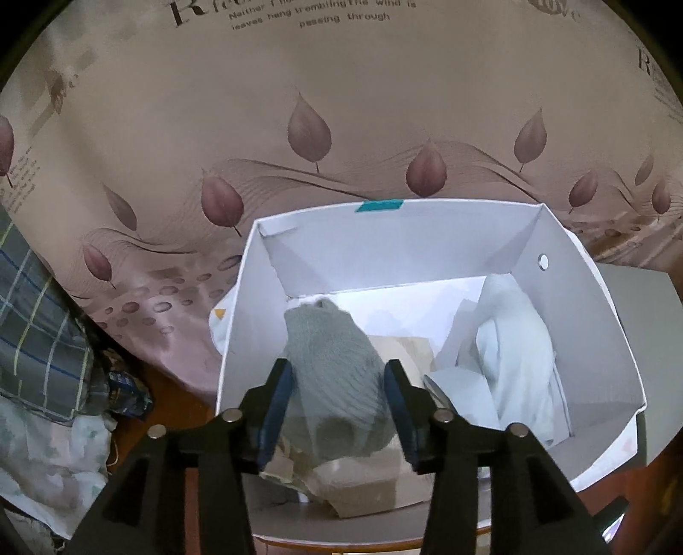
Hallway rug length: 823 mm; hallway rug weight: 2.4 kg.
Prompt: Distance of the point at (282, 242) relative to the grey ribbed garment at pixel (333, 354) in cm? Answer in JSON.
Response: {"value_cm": 13.9}

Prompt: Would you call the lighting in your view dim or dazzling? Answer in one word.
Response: Dim

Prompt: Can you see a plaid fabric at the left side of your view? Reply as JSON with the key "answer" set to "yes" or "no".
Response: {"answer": "yes"}

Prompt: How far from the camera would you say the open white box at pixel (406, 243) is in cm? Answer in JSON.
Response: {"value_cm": 24.5}

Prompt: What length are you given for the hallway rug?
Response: 823 mm

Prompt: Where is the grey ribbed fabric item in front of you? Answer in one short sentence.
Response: The grey ribbed fabric item is in the open white box.

